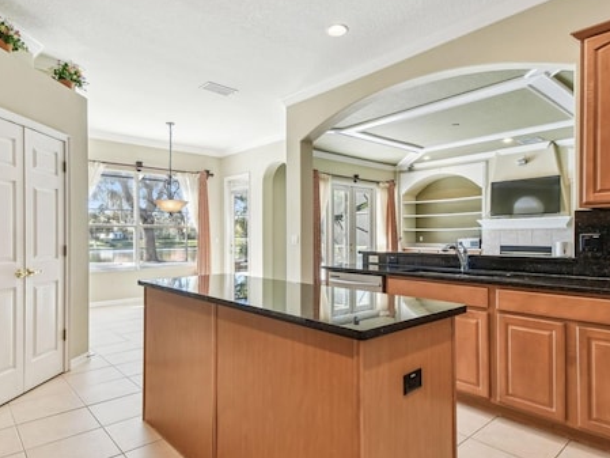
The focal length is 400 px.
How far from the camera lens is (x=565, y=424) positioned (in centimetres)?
236

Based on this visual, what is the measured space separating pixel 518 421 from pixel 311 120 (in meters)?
3.37

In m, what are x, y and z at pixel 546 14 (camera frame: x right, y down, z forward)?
(1.63, -1.45, 2.77)

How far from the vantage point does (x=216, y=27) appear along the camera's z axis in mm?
3217

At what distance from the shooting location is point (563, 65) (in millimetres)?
2707

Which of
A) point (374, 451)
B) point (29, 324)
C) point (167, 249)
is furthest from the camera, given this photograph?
point (167, 249)

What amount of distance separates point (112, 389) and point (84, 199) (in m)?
1.84

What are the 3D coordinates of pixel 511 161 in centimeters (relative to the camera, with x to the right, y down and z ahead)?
(374, -123, 734)

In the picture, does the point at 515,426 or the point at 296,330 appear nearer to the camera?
the point at 296,330

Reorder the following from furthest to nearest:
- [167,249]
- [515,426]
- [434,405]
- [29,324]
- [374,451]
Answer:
[167,249] > [29,324] > [515,426] > [434,405] > [374,451]

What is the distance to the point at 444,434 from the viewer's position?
1.57 meters

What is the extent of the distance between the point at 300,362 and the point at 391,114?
4412 millimetres

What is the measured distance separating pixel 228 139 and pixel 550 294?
5.64 meters

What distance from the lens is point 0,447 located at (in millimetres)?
2240

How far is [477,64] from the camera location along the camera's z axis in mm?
3107

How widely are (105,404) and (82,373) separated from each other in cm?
79

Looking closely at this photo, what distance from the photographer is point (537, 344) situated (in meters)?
2.46

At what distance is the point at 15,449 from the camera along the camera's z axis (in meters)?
2.23

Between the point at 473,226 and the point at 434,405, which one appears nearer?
the point at 434,405

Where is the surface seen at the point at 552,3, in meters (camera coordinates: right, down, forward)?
(1.65, -1.51, 2.74)

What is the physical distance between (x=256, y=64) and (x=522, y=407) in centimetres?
356

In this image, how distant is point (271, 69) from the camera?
400 centimetres
